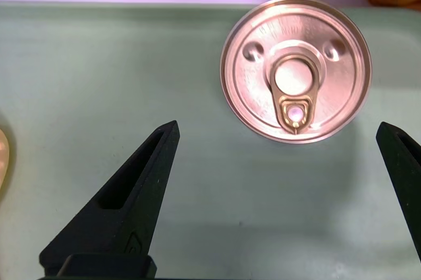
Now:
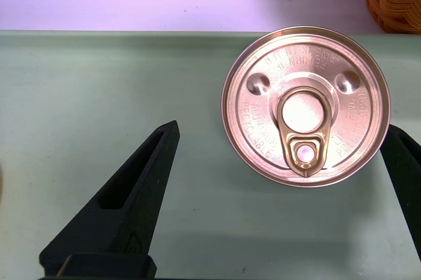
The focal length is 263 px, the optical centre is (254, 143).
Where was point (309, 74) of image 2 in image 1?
[299, 43]
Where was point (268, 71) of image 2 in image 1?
[262, 39]
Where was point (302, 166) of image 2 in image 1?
[292, 124]
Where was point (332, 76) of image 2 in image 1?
[320, 44]
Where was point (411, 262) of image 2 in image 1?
[388, 215]
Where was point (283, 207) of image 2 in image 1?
[275, 168]
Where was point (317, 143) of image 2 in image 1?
[306, 104]
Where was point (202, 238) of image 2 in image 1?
[202, 196]
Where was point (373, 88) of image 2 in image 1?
[357, 55]
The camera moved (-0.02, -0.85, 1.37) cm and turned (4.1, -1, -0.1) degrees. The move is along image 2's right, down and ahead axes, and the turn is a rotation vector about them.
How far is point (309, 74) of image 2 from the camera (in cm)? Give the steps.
Match in image 1: (299, 43)
Lens distortion: small
With the camera's turn undone = (299, 43) rotated by (-4.1, 1, 0.1) degrees = (303, 64)
Parallax in y = 64 − 74 = -10 px
Pixels from centre = 64 − 143 = -79 px
Depth = (focal length × move down − pixels from centre × move ahead) / parallax = (263 × (-0.85) − (-79) × 1.37) / (-10) = (-223.55 − (-108.23)) / (-10) = -115.32 / (-10) = 11.5 cm
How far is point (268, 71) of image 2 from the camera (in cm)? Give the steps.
Match in image 1: (262, 39)
Lens distortion: small
With the camera's turn undone = (262, 39) rotated by (-4.1, 1, 0.1) degrees = (267, 60)
Parallax in y = 60 − 71 = -11 px
Pixels from centre = 60 − 143 = -83 px
Depth = (focal length × move down − pixels from centre × move ahead) / parallax = (263 × (-0.85) − (-83) × 1.37) / (-11) = (-223.55 − (-113.71)) / (-11) = -109.84 / (-11) = 10.0 cm
